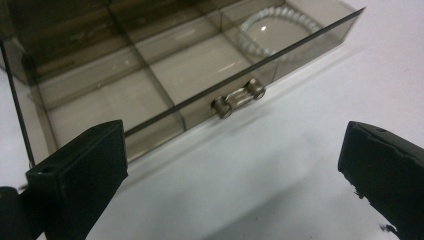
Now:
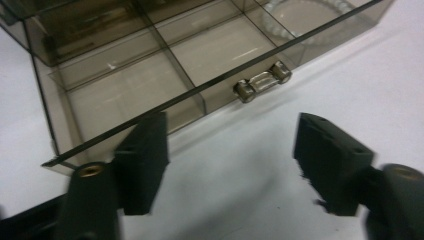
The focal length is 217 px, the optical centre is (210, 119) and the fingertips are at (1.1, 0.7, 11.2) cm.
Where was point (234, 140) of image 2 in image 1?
[214, 154]
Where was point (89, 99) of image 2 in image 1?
[69, 118]
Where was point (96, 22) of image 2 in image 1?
[77, 41]
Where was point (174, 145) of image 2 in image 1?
[155, 161]
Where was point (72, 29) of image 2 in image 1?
[52, 48]
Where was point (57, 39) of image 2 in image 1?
[37, 58]
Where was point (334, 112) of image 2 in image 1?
[306, 124]
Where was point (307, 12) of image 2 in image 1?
[280, 31]
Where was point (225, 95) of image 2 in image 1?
[203, 111]
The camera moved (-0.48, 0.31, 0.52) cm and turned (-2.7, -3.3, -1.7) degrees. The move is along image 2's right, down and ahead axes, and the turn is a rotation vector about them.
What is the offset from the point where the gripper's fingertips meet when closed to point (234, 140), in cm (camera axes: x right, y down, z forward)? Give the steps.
Match in image 1: (214, 154)
Lens distortion: small
With the camera's turn undone = (214, 154) rotated by (2.7, 3.3, 1.7) degrees = (226, 144)
Parallax in x = 226 − 234 = -8 px, too small to triangulate
Depth by eye ≈ 12.5 cm
Right of the camera = (x − centre x) × depth / focal length = (234 − 210) × 12.5 / 217 = 1.4 cm
Down from the camera = (y − centre y) × depth / focal length = (140 − 119) × 12.5 / 217 = 1.2 cm
From the fingertips = (right, down, depth) − fingertips = (1.4, 1.2, 12.5) − (1.1, 0.7, 11.2) = (0.3, 0.5, 1.3) cm
Between the fingers? maybe
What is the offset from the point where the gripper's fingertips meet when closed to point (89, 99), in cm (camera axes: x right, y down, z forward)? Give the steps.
Match in image 1: (69, 118)
Lens distortion: small
With the camera's turn undone = (69, 118) rotated by (2.7, 3.3, 1.7) degrees = (86, 104)
Parallax in y = 104 − 99 = 5 px, too small to triangulate
Depth by eye ≈ 14.3 cm
Right of the camera = (x − centre x) × depth / focal length = (89 − 210) × 14.3 / 217 = -8.0 cm
Down from the camera = (y − centre y) × depth / focal length = (99 − 119) × 14.3 / 217 = -1.3 cm
From the fingertips = (right, down, depth) − fingertips = (-8.0, -1.3, 14.3) − (1.1, 0.7, 11.2) = (-9.1, -2.0, 3.1) cm
Between the fingers? no
